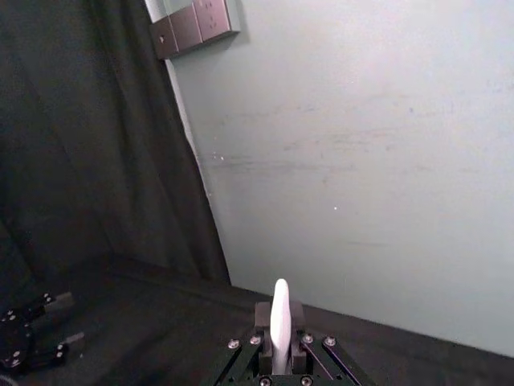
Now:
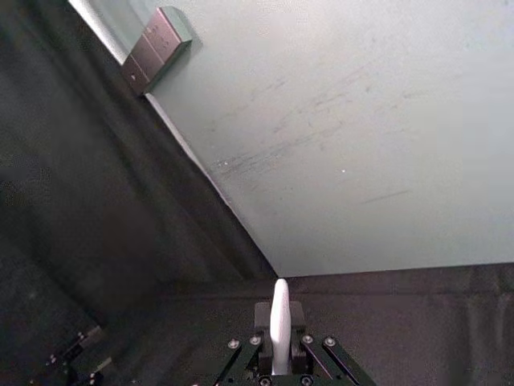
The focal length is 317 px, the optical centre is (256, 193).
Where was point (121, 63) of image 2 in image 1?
[153, 20]
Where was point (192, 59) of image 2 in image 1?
[231, 49]
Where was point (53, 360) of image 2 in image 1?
[12, 317]
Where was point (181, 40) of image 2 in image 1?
[230, 28]
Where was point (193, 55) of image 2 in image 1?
[234, 47]
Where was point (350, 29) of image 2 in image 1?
[395, 91]
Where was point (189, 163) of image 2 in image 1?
[185, 145]
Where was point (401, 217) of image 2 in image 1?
[369, 266]
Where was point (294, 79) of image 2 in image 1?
[325, 111]
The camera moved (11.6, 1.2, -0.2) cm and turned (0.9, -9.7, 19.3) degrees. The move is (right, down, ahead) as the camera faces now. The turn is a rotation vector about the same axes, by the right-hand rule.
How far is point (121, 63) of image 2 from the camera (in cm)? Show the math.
In image 1: (153, 20)
Lens distortion: small
With the camera's turn undone = (153, 20) rotated by (-0.9, 9.7, -19.3) degrees = (163, 67)
Shift in x = 163 − 121 = 42 px
Pixels from centre = 163 − 256 = -93 px
Depth = (focal length × move right − pixels from centre × move ahead) ÷ shift = (317 × 11.6 − (-93) × (-0.2)) ÷ 42 = (3677.2 − 18.6) ÷ 42 = 3658.6 ÷ 42 = 87.1 cm
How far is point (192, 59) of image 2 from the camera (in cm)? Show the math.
In image 1: (231, 49)
Lens distortion: small
With the camera's turn undone = (231, 49) rotated by (-0.9, 9.7, -19.3) degrees = (239, 64)
Shift in x = 239 − 192 = 47 px
Pixels from centre = 239 − 256 = -17 px
Depth = (focal length × move right − pixels from centre × move ahead) ÷ shift = (317 × 11.6 − (-17) × (-0.2)) ÷ 47 = (3677.2 − 3.4) ÷ 47 = 3673.8 ÷ 47 = 78.2 cm
